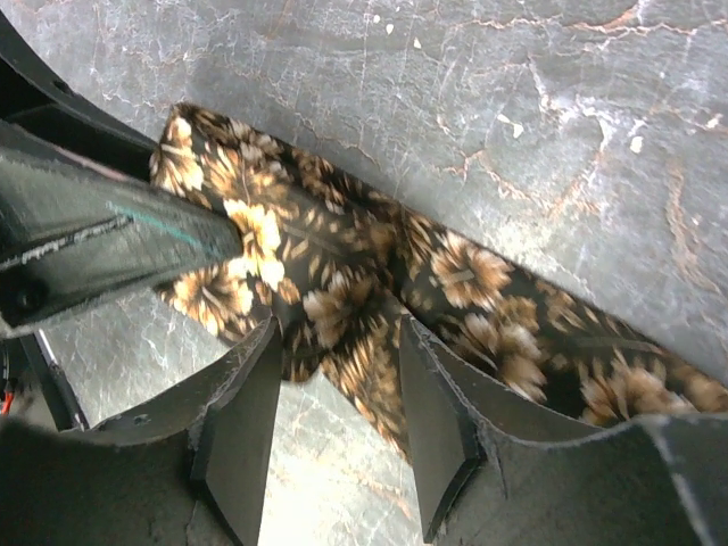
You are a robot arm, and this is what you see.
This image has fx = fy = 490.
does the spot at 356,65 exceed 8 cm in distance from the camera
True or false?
true
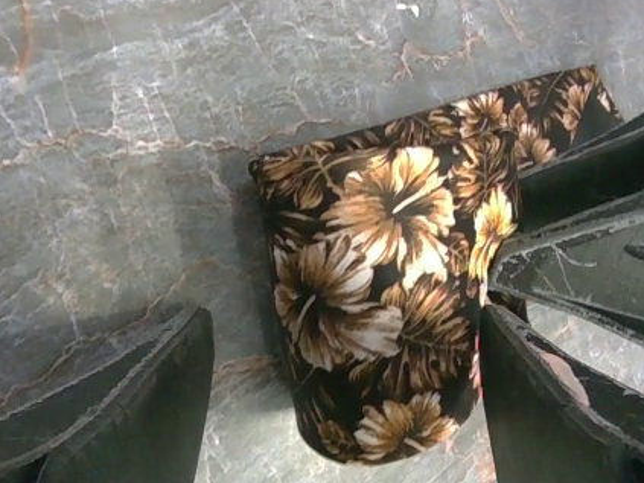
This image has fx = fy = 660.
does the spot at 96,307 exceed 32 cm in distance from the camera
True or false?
false
